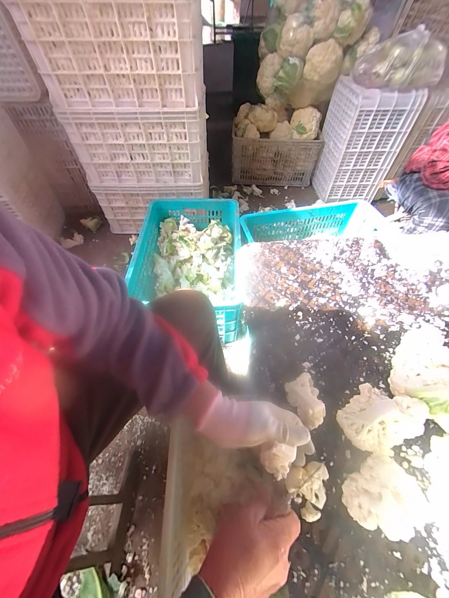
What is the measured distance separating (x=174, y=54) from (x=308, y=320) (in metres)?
0.877

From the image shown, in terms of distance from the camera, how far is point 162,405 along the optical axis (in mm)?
292

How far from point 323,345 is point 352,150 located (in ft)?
3.970

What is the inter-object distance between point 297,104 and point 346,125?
0.386 m

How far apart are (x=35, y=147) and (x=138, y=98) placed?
61.8 centimetres

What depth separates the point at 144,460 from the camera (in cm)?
66.3

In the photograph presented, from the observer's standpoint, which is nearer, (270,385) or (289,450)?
(289,450)

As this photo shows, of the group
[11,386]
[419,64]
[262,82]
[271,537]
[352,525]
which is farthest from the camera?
[262,82]

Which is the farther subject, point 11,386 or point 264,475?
point 264,475

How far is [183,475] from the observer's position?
54.6cm

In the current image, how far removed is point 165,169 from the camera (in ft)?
3.175

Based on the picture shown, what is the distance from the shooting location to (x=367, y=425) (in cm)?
34.5

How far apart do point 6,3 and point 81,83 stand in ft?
0.657

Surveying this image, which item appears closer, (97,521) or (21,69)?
(97,521)

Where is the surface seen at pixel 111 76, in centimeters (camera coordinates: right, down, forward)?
(-35.6, -70.4, 73.4)

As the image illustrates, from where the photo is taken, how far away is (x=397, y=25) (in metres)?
0.870

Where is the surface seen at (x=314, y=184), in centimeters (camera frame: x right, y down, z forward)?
(59.2, -74.8, 152.1)

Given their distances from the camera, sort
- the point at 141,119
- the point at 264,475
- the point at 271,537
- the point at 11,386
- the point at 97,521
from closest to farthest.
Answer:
the point at 11,386
the point at 271,537
the point at 264,475
the point at 97,521
the point at 141,119

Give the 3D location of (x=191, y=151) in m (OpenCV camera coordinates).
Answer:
(-0.130, -0.576, 0.906)

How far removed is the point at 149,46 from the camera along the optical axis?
682mm

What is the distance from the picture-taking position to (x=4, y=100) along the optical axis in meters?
0.897

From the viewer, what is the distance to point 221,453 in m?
0.575

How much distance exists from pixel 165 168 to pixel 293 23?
1047mm
